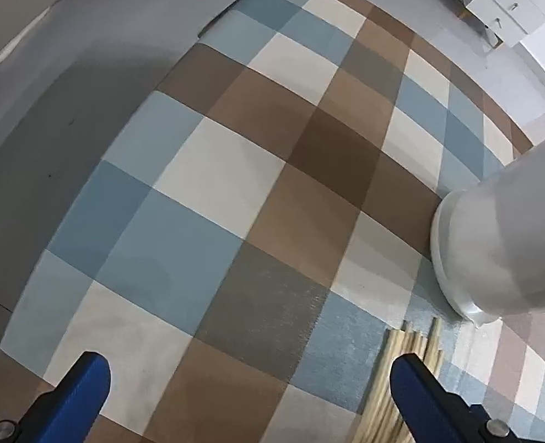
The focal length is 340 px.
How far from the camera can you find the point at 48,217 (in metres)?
0.471

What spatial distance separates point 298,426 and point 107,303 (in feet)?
0.430

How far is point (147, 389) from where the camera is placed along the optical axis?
0.155m

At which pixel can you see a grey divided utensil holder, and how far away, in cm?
(520, 231), 16.4 cm

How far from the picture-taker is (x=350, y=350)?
20.0 cm

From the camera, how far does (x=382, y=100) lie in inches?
11.36

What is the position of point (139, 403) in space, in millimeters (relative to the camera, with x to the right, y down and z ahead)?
(-70, 95, 150)

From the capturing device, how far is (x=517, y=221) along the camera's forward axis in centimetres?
16.6

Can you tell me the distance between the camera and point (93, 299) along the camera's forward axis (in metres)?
0.161

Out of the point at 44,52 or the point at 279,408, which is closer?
the point at 279,408

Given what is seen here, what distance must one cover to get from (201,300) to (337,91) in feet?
0.661

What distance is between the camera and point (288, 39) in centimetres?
27.5

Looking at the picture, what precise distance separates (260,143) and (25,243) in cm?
45.4

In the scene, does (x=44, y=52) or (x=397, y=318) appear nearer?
(x=397, y=318)

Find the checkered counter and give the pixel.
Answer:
(206, 198)

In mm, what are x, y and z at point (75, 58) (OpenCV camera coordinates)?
(-406, -365, 576)

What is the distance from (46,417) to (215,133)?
191 millimetres

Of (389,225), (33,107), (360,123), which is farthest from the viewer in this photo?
(33,107)

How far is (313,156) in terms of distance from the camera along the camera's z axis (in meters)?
0.238
